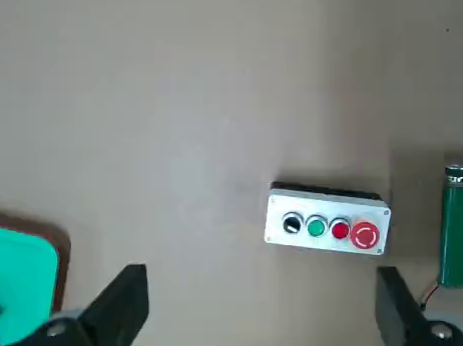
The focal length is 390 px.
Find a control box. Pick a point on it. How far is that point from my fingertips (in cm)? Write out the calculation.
Where the fingertips would meet: pixel (264, 272), depth ≈ 15.6 cm
Control box: pixel (309, 216), depth ≈ 53.6 cm
Ahead = object depth - fingertip depth = 53.6 - 15.6 = 38.0 cm
Right of the fingertips ≈ 4.1 cm
Down from the fingertips ≈ 4.6 cm
Distance = sqrt(ahead^2 + right^2 + down^2) = sqrt(38.0^2 + 4.1^2 + 4.6^2) = 38.5 cm
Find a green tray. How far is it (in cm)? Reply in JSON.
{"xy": [15, 265], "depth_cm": 60.5}
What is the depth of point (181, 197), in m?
0.601
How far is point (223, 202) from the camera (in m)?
0.603
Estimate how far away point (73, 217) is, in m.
0.606
